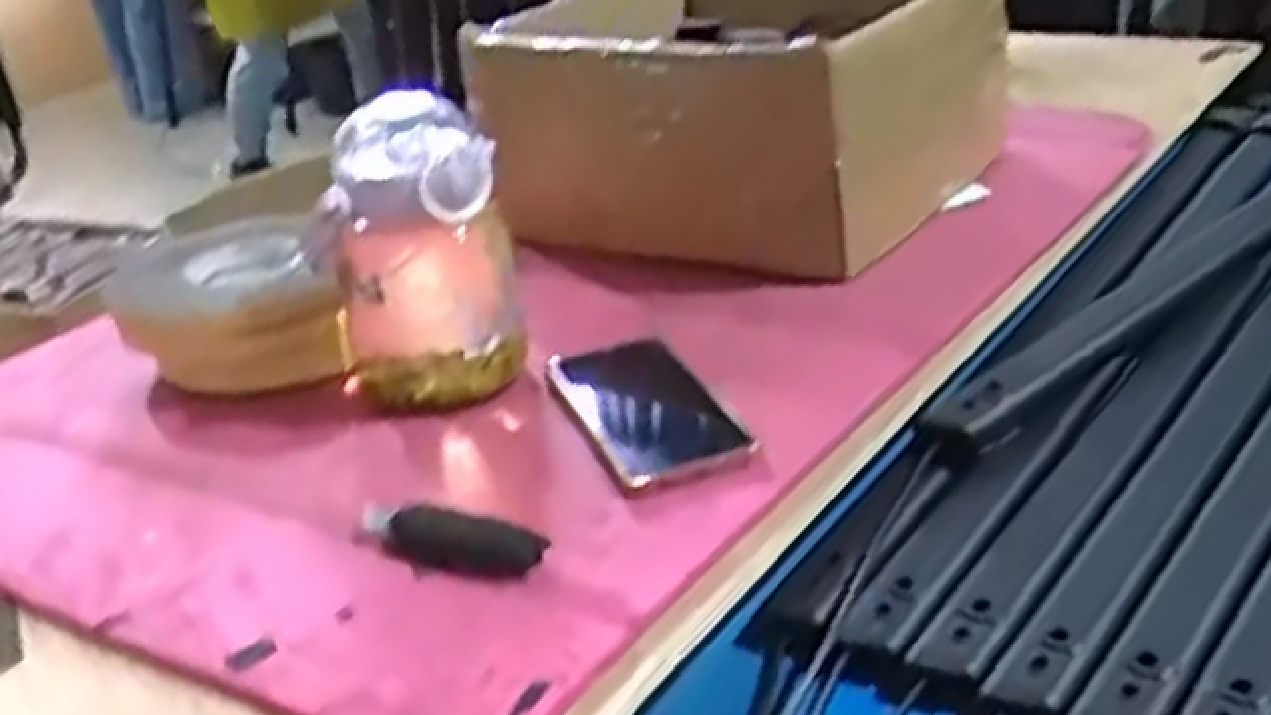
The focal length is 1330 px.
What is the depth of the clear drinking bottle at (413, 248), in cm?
81.9
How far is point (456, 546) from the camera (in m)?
0.66
